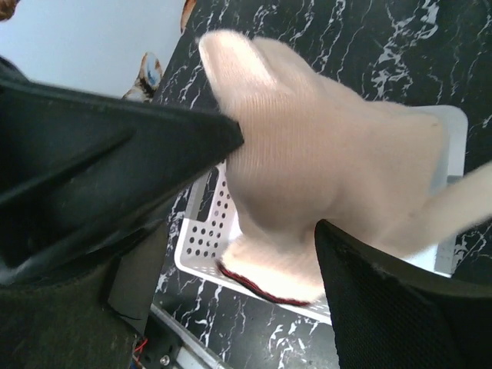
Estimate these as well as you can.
the white perforated plastic basket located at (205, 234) left/right from fingers - Left 5.5cm
end effector tip to the cream glove distance - 6.5cm
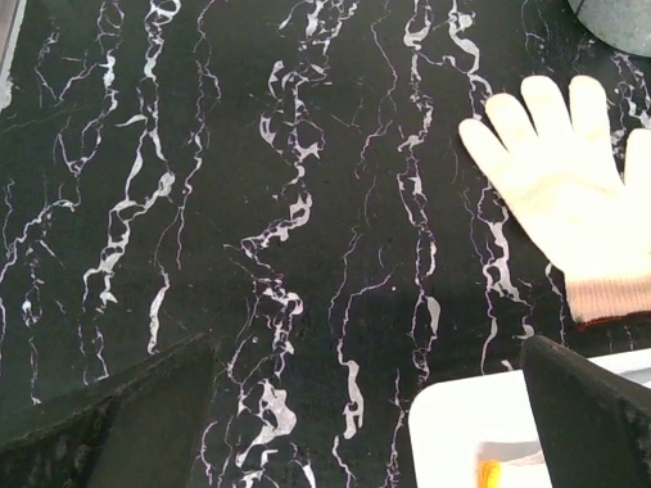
the white knit glove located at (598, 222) left/right from fingers - Right 16.8cm
